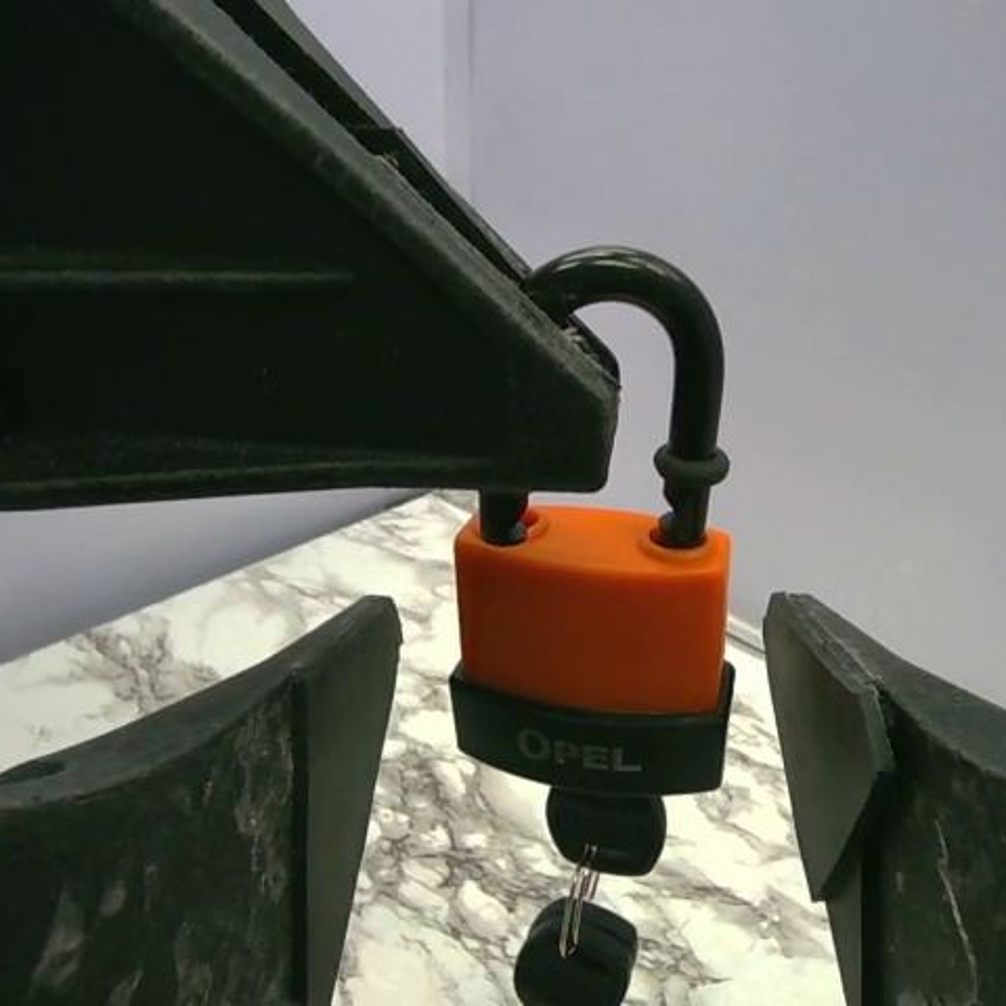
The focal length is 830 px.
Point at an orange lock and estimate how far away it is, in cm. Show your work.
Pixel: (581, 617)
Edges: (460, 602), (726, 616)
Span in the image = sqrt((726 - 460)^2 + (616 - 602)^2) = 266 px
Physical span: about 3.8 cm
Distance from the camera = focal length * physical span / span in the image = 830 * 3.8 / 266 = 11.9 cm
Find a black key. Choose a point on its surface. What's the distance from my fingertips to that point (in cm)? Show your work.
Where the fingertips would meet: at (582, 608), depth: about 14.9 cm
Black key: at (623, 828), depth: about 14.2 cm
Forward = object depth - fingertip depth = 14.2 - 14.9 = -0.7 cm
Right of the fingertips: about 0.7 cm
Down from the fingertips: about 3.7 cm
Straight-line distance = sqrt(forward^2 + right^2 + down^2) = sqrt((-0.7)^2 + 0.7^2 + 3.7^2) = 3.8 cm
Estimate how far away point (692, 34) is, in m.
0.622
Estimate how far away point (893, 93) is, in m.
0.557
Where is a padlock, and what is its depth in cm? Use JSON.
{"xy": [589, 682], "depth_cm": 11.9}
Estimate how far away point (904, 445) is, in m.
0.629
